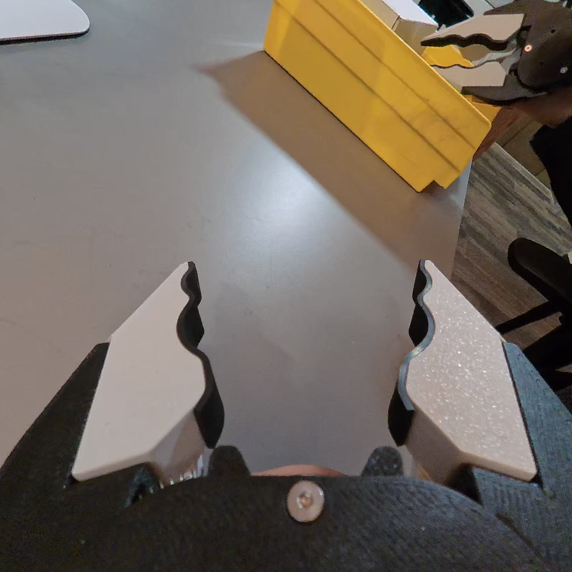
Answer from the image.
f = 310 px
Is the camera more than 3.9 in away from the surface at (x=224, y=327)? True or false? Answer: true
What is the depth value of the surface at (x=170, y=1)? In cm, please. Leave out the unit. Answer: 35.5
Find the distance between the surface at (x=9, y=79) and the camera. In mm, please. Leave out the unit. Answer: 212
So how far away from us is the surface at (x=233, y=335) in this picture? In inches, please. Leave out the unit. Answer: 7.2
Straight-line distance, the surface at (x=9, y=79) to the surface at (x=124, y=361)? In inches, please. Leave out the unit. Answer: 9.3
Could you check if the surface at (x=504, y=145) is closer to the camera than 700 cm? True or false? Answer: true
